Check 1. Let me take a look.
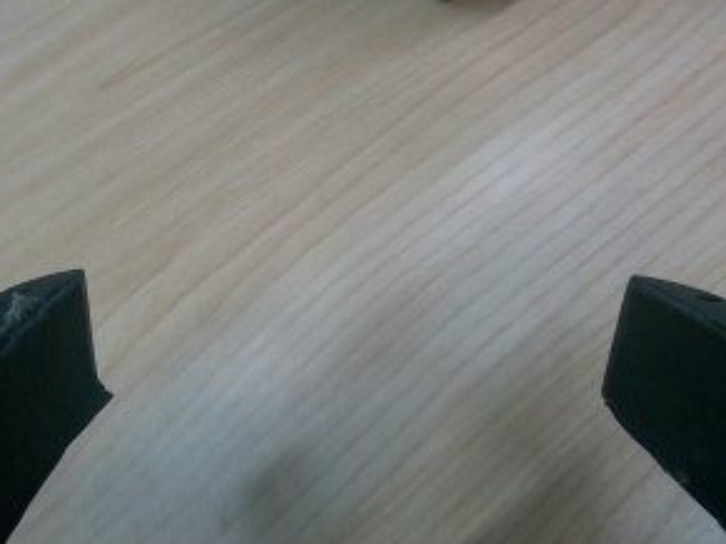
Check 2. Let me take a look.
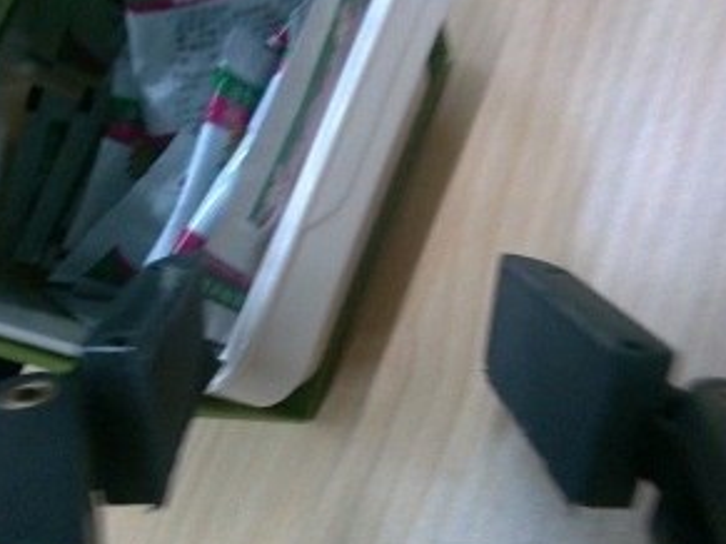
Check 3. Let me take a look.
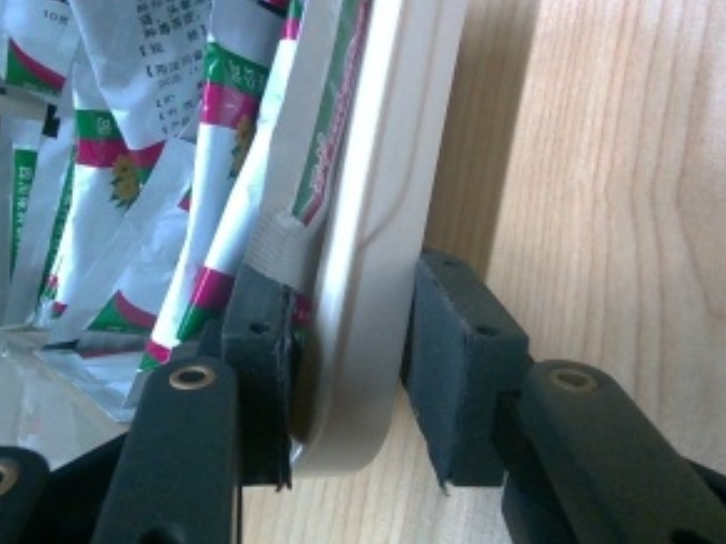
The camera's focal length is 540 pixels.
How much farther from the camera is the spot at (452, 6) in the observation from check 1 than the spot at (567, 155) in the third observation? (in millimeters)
63 millimeters
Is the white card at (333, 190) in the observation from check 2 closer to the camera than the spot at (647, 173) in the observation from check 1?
Yes
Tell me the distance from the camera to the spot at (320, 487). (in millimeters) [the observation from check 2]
166 millimeters
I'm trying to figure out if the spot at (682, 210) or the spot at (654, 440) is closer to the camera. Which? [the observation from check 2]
The spot at (654, 440)
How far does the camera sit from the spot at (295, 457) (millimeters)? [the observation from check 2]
177 millimeters
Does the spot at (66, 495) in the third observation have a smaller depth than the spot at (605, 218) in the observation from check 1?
Yes
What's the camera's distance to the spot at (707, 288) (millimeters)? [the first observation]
128 millimeters
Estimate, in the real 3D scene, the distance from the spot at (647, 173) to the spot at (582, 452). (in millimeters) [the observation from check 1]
74 millimeters
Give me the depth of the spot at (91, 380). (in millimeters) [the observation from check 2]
67 millimeters
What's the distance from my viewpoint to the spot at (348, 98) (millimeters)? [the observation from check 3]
90 millimeters
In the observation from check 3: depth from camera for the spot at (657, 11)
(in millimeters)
118 millimeters
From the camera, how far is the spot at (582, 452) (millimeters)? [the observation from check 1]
115 millimeters
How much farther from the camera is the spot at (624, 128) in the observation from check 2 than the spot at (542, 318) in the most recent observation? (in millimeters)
26 millimeters
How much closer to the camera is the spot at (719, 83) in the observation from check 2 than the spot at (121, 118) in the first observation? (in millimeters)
51 millimeters
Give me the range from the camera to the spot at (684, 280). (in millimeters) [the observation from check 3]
104 millimeters
